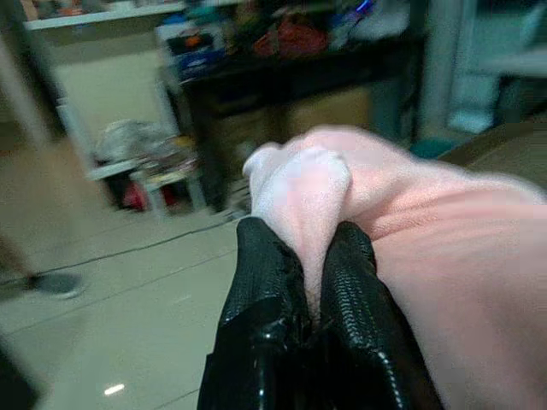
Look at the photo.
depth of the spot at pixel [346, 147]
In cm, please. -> 13.4 cm
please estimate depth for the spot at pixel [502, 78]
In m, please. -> 0.923 m
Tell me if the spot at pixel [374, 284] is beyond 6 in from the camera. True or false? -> false
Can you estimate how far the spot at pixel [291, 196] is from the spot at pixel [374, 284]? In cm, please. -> 3.1 cm
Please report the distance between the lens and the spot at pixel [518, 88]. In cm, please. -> 92.8 cm
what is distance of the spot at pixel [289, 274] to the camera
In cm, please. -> 6.6 cm
